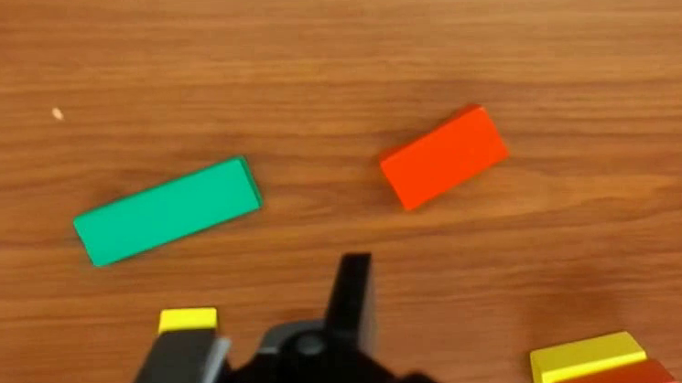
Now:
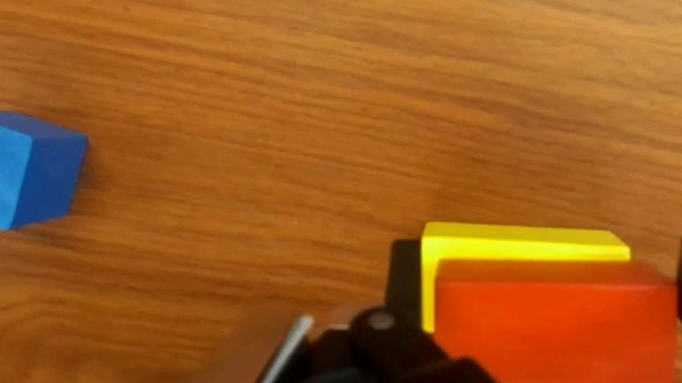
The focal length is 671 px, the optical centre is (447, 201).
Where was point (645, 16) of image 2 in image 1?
[623, 219]
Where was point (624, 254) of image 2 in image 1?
[642, 355]
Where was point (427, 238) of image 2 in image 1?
[542, 372]
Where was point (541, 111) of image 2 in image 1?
[578, 279]
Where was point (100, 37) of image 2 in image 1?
[325, 301]
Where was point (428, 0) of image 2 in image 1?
[506, 238]
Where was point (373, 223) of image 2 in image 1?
[498, 359]
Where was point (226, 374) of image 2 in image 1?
on the gripper
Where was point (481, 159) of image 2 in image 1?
[550, 311]
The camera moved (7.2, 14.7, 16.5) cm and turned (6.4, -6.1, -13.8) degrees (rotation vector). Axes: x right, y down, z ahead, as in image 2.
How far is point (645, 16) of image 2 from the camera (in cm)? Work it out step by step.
Match in image 1: (623, 219)
Lens distortion: small
With the camera's turn undone = (623, 219) rotated by (-6.4, 6.1, 13.8) degrees = (685, 348)
Disparity in y = 348 − 16 = 332 px
Pixels from centre = 348 − 201 = 147 px
Depth = (focal length × move down − pixels from centre × move ahead) ÷ disparity = (671 × 14.7 − 147 × 16.5) ÷ 332 = (9863.7 − 2425.5) ÷ 332 = 7438.2 ÷ 332 = 22.4 cm
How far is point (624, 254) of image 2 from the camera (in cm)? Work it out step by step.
Match in image 1: (642, 355)
Lens distortion: small
With the camera's turn undone = (642, 355) rotated by (-6.4, 6.1, 13.8) degrees = (675, 498)
Disparity in y = 498 − 254 = 244 px
Pixels from centre = 498 − 201 = 297 px
Depth = (focal length × move down − pixels from centre × move ahead) ÷ disparity = (671 × 14.7 − 297 × 16.5) ÷ 244 = (9863.7 − 4900.5) ÷ 244 = 4963.2 ÷ 244 = 20.3 cm
